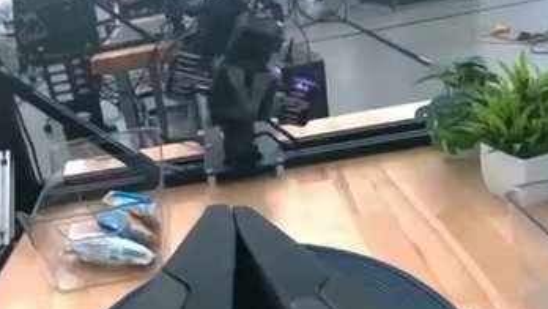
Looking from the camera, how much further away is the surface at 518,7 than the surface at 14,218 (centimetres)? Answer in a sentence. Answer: How much farther the surface at 518,7 is than the surface at 14,218 from the camera: 440.4 cm.
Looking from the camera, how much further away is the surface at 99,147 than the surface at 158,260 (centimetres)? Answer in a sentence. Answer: How much farther the surface at 99,147 is than the surface at 158,260 from the camera: 15.4 cm.
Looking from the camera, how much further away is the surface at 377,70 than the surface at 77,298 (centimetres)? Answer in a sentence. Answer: How much farther the surface at 377,70 is than the surface at 77,298 from the camera: 349.8 cm.
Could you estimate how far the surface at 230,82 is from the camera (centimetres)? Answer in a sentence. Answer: The surface at 230,82 has a depth from the camera of 60.8 cm.
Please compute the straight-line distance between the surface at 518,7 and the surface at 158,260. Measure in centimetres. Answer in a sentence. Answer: Going straight from the surface at 518,7 to the surface at 158,260 covers 531.6 cm.
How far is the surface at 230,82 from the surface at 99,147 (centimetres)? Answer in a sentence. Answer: The distance from the surface at 230,82 to the surface at 99,147 is 29.1 cm.
